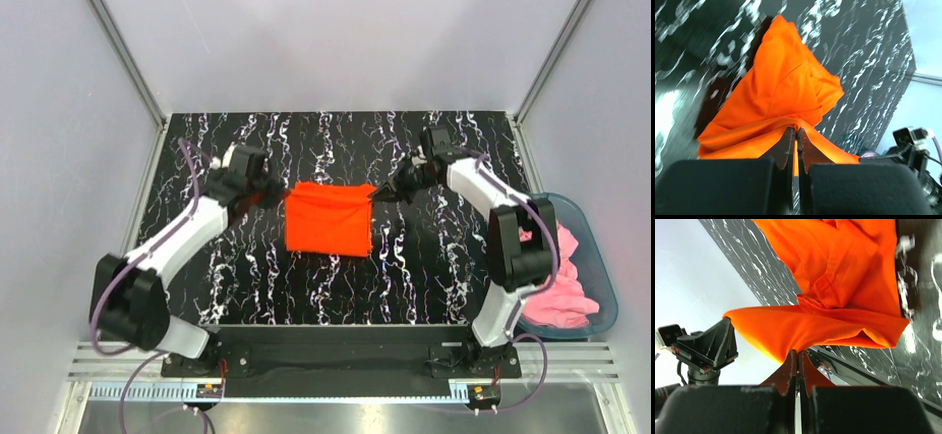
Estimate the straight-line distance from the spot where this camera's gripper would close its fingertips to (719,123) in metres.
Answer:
0.137

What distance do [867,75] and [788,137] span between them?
44.3 cm

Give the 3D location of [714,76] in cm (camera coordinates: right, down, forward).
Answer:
(-11.3, -4.4, 23.3)

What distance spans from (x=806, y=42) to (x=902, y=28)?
414mm

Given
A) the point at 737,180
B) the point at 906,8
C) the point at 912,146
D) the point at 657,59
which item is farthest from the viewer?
the point at 906,8

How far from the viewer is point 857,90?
19.21 inches

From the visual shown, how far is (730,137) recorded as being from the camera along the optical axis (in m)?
0.219

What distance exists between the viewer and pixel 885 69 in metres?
0.558

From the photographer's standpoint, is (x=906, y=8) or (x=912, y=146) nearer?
(x=912, y=146)

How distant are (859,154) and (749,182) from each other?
0.670 metres

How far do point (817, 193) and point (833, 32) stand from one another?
367 millimetres

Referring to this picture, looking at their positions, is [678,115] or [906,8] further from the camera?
[906,8]

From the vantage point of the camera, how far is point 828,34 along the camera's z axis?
0.345 meters

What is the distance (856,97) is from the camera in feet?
1.627

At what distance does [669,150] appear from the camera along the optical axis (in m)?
0.225

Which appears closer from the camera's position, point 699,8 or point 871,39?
point 699,8

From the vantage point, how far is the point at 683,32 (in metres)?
0.197

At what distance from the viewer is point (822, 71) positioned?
1.087 feet

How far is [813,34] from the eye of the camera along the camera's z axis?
32.0cm

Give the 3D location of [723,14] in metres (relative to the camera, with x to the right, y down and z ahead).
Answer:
(-0.095, -0.119, 0.216)

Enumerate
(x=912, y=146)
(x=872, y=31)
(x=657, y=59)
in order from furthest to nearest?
(x=872, y=31) > (x=912, y=146) > (x=657, y=59)

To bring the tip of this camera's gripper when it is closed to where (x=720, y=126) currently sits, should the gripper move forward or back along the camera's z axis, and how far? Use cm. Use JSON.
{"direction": "forward", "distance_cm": 8.8}

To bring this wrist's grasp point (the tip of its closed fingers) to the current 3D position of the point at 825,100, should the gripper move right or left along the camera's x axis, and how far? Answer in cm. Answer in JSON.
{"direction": "right", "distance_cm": 5.2}

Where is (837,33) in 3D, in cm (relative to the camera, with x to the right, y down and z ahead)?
(7.9, -15.7, 36.0)

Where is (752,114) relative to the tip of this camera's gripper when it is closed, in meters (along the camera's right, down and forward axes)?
(-0.067, -0.011, 0.113)

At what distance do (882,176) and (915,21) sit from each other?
666 mm

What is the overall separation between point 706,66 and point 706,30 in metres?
0.042
